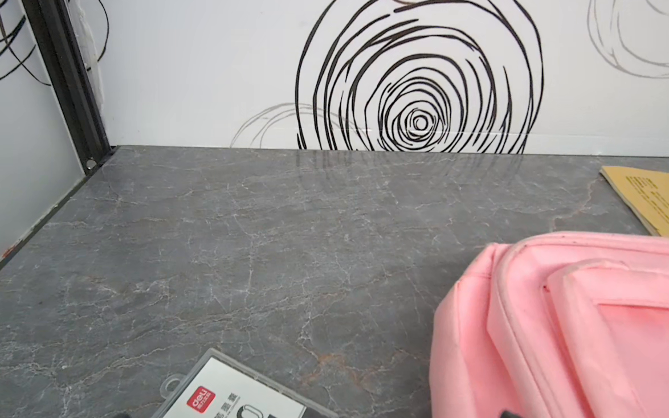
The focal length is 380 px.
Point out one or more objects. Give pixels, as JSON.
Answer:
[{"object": "hard clear box", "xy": [231, 415]}]

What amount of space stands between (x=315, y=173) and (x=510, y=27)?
285 mm

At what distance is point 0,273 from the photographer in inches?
11.54

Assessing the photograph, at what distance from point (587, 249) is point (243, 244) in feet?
0.82

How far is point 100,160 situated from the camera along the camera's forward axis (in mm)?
492

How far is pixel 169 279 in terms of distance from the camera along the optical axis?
0.966 feet

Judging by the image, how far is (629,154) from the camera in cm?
53.4

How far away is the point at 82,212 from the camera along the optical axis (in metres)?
0.36

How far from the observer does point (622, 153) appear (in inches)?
21.03

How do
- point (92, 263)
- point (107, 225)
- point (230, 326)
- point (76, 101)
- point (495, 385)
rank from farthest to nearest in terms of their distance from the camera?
point (76, 101) > point (107, 225) > point (92, 263) > point (230, 326) > point (495, 385)

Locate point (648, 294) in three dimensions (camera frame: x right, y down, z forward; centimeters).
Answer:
(16.9, 4.3, 21.3)

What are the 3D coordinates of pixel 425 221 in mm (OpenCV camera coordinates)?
(86, 11, 365)

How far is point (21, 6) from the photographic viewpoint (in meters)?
0.40

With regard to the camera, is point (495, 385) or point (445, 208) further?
point (445, 208)

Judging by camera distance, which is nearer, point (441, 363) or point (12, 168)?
point (441, 363)

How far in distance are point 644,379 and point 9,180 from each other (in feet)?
1.71

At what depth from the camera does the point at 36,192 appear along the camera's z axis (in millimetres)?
407

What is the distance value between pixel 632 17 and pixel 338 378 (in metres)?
0.51
